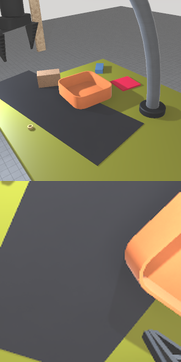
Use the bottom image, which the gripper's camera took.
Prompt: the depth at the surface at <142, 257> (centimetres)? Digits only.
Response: 38

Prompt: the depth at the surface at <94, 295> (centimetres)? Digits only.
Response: 45

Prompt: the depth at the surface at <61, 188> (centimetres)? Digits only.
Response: 36

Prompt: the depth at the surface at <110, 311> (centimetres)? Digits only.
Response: 47

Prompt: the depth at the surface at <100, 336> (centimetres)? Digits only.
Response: 49

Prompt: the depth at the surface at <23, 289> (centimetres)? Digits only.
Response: 42

